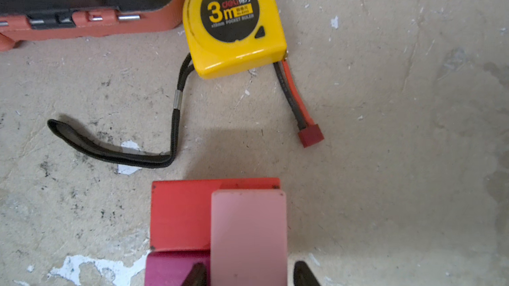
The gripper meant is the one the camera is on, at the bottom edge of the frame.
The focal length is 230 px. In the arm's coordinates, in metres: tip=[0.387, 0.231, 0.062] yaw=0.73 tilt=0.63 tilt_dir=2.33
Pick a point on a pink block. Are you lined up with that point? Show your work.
Pink block: pixel (247, 212)
Spot straight below the gripper: (246, 276)
Gap right in the image ≈ 0.001 m
Gap up in the image ≈ 0.025 m
Image right, in the arm's axes = (cos(yaw), sin(yaw)) = (cos(0.73), sin(0.73)) = (0.745, 0.667)
Image up, in the arm's axes = (-sin(yaw), cos(yaw)) = (-0.667, 0.745)
Move = gap right × image right + gap up × image up = 0.001 × (0.745, 0.667) + 0.025 × (-0.667, 0.745) = (-0.016, 0.019) m
New position = tip + move = (0.387, 0.231) + (-0.016, 0.019) = (0.371, 0.250) m
Distance to move = √((-0.016)² + 0.019²) = 0.025 m
Lined up (within 0.02 m)? 0.025 ≥ 0.02, so no
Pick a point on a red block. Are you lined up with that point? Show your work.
Red block: pixel (181, 199)
Spot straight below the gripper: (246, 276)
Gap right in the image ≈ -0.030 m
Gap up in the image ≈ 0.029 m
Image right, in the arm's axes = (cos(yaw), sin(yaw)) = (cos(0.73), sin(0.73)) = (0.745, 0.667)
Image up, in the arm's axes = (-sin(yaw), cos(yaw)) = (-0.667, 0.745)
Move = gap right × image right + gap up × image up = -0.030 × (0.745, 0.667) + 0.029 × (-0.667, 0.745) = (-0.042, 0.002) m
New position = tip + move = (0.387, 0.231) + (-0.042, 0.002) = (0.345, 0.233) m
Distance to move = √((-0.042)² + 0.002²) = 0.042 m
Lined up (within 0.02 m)? 0.042 ≥ 0.02, so no
